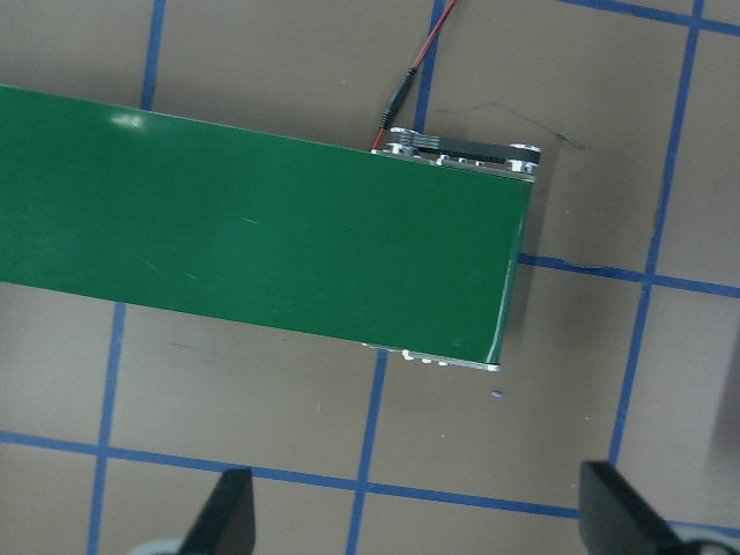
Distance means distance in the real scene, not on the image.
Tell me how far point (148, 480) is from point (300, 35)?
0.429m

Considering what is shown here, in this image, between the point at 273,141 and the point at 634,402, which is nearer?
the point at 273,141

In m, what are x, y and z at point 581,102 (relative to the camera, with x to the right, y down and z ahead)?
(0.186, -0.158, 0.483)

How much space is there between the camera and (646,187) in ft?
1.620

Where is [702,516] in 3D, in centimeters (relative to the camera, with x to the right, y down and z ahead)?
(32.6, 23.9, 52.9)

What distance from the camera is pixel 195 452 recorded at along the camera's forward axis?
1.638ft

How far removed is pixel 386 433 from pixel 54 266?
0.315 meters

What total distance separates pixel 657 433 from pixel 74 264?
1.775 feet

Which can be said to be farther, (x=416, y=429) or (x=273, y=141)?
(x=416, y=429)

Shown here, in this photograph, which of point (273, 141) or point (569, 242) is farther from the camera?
point (569, 242)

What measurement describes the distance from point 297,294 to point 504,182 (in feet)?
0.604

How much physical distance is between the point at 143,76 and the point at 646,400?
21.67 inches

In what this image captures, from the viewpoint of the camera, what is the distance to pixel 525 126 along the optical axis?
48.3cm

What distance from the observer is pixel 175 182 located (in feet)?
1.337

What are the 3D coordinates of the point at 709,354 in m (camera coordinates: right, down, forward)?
(0.322, 0.075, 0.513)

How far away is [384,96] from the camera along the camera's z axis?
47.4 centimetres

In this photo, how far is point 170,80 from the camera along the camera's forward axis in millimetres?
465

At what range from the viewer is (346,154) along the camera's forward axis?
0.410m

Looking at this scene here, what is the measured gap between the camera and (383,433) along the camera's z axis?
50.5 centimetres

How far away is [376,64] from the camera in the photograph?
472mm

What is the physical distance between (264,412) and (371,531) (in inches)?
6.16
